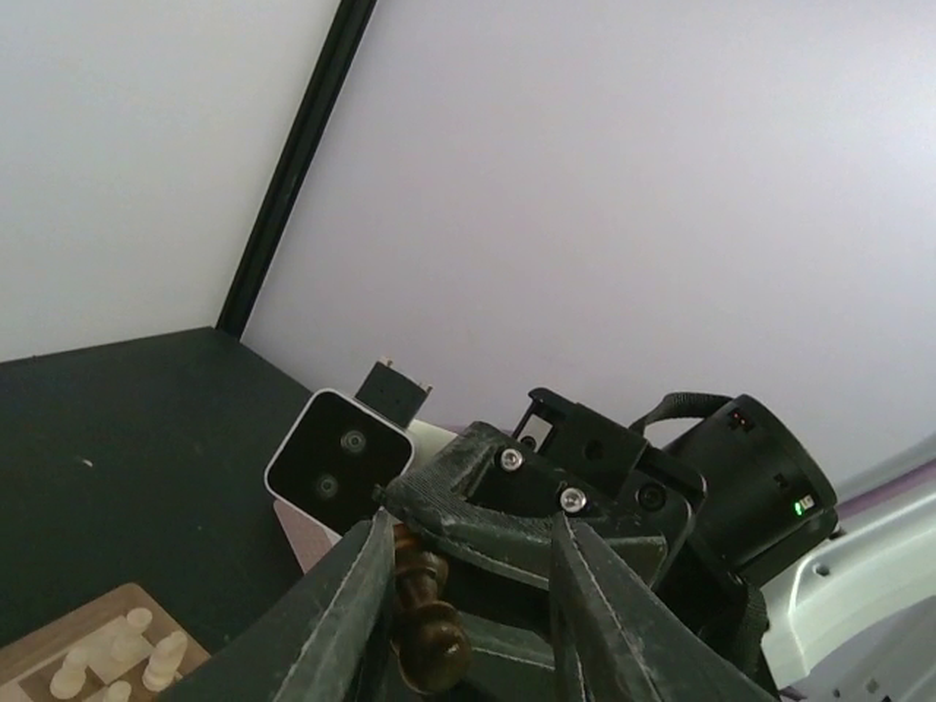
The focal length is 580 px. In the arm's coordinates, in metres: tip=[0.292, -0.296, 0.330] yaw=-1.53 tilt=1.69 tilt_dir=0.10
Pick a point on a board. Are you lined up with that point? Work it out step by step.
Board: at (31, 661)
Going straight down, the gripper lands at: (447, 599)
Error right in the picture ≈ -0.138 m
Error up in the picture ≈ 0.165 m (as if seen from straight overhead; perspective puts the point's pixel below the landing spot)
Picture right, in the arm's axes = (cos(yaw), sin(yaw)) = (cos(-1.53), sin(-1.53)) = (0.041, -0.999)
Picture up, in the arm's axes = (-sin(yaw), cos(yaw)) = (0.999, 0.041)
Move = error right × picture right + error up × picture up = -0.138 × (0.041, -0.999) + 0.165 × (0.999, 0.041) = (0.159, 0.145) m
Target = tip + move = (0.292, -0.296) + (0.159, 0.145) = (0.451, -0.151) m
Length of the move = √(0.159² + 0.145²) = 0.215 m
Lined up (within 0.02 m)? 0.215 ≥ 0.02, so no
